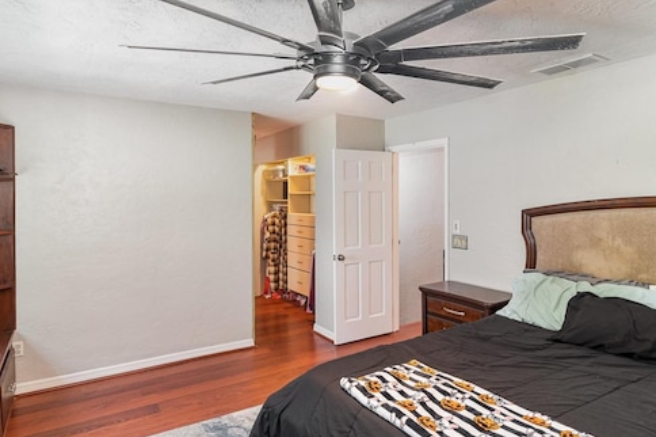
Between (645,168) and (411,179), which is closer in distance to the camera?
(645,168)

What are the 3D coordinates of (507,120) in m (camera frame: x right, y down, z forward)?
(1.50, -0.84, 3.39)

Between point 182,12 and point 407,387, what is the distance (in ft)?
6.56

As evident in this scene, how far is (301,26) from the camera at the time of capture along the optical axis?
1976mm

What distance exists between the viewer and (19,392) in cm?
301

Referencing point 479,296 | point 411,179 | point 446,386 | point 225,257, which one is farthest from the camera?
point 411,179

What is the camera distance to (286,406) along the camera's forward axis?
1959mm

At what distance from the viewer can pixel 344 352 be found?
402 cm

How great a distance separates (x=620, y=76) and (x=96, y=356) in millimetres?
4526

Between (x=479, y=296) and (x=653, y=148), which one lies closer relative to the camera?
(x=653, y=148)

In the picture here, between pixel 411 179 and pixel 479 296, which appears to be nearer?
pixel 479 296

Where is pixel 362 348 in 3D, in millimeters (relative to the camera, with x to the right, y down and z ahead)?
(341, 1326, 4168)

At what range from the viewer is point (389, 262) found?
14.7 feet

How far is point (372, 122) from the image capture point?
4.40 m

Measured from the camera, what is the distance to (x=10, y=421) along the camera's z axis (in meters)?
2.66

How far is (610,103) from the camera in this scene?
281 centimetres

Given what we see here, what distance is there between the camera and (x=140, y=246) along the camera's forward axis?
345 centimetres

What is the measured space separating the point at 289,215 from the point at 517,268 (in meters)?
3.28

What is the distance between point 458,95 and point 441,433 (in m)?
2.81

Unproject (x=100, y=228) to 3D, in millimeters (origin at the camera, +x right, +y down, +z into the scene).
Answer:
(-1951, 85, 3257)

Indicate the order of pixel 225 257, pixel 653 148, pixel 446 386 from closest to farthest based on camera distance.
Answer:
pixel 446 386, pixel 653 148, pixel 225 257

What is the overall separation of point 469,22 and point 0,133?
329cm

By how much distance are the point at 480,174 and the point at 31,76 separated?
369cm
